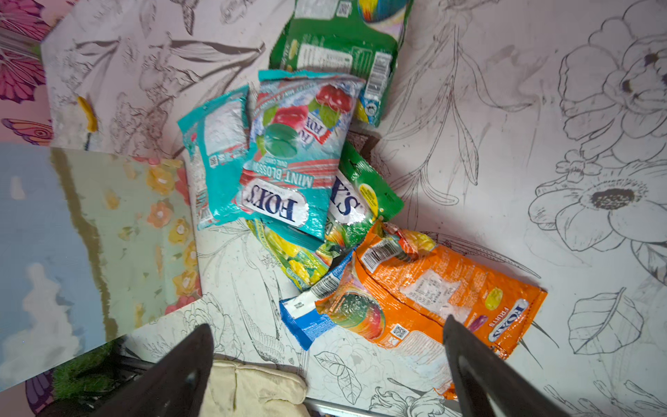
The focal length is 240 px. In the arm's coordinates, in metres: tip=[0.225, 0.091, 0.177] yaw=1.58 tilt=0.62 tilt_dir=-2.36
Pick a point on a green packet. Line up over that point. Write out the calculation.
Green packet: at (339, 35)
Spot straight below the gripper: (386, 262)
Offset right in the picture ≈ -0.046 m
Offset up in the picture ≈ 0.193 m
Picture right, in the arm's axes = (cos(yaw), sin(yaw)) = (cos(1.58), sin(1.58)) = (-0.009, 1.000)
Picture up, in the arm's axes = (-sin(yaw), cos(yaw)) = (-1.000, -0.009)
Move = offset right × picture right + offset up × picture up = -0.046 × (-0.009, 1.000) + 0.193 × (-1.000, -0.009) = (-0.193, -0.048) m
Goal = tip + move = (0.225, 0.091) + (-0.193, -0.048) = (0.032, 0.043) m
Distance to move = √((-0.193)² + (-0.048)²) = 0.199 m
Lined up already (within 0.02 m)? 0.199 ≥ 0.02, so no
